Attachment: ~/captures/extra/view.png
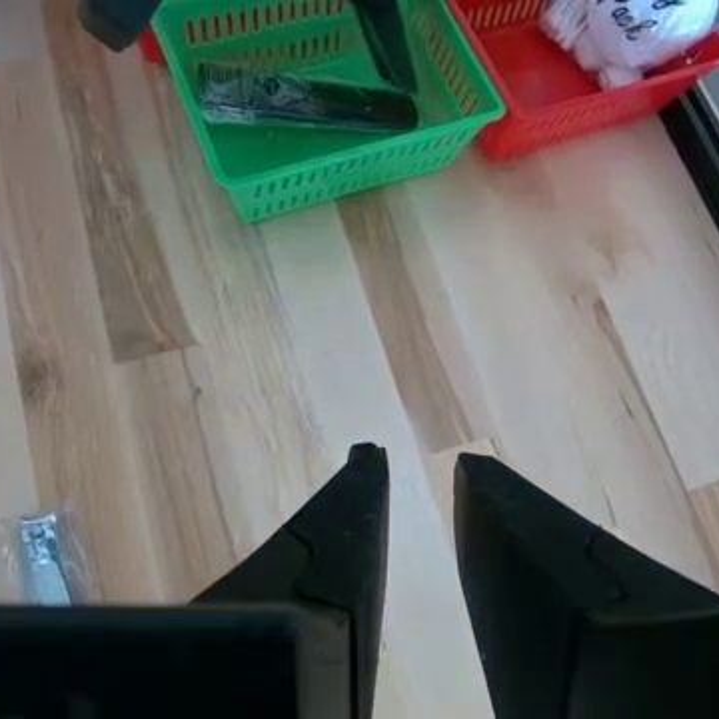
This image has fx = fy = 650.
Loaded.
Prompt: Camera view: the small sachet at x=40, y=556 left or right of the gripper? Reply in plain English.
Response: With respect to the fingers, the small sachet at x=40, y=556 is located on the left.

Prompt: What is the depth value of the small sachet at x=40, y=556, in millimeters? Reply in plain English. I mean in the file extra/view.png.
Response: The estimated depth of the small sachet at x=40, y=556 from the camera is 280 mm.

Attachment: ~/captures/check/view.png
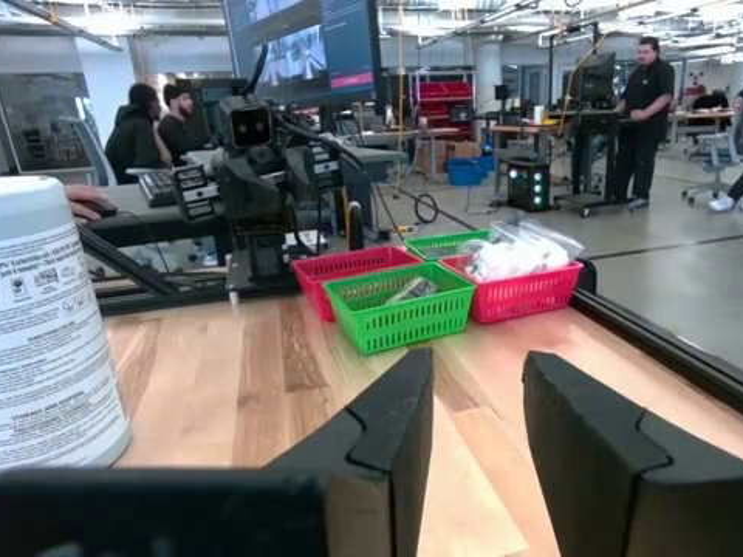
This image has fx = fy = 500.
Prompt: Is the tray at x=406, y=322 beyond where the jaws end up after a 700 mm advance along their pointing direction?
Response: no

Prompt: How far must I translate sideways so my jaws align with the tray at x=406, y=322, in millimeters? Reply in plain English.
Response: The lateral offset of the tray at x=406, y=322 from the gripper fingertips is 37 mm to the left.

